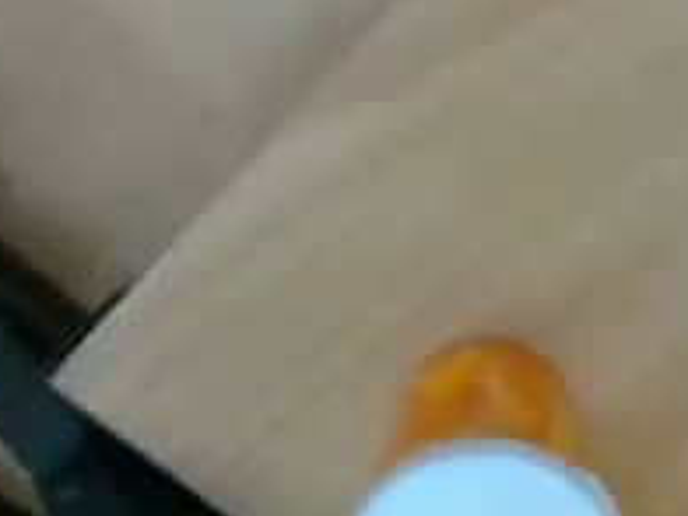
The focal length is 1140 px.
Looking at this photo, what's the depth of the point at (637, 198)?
about 224 mm
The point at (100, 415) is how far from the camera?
about 251 mm
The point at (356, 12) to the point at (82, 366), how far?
about 96 mm
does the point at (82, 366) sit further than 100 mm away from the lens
yes
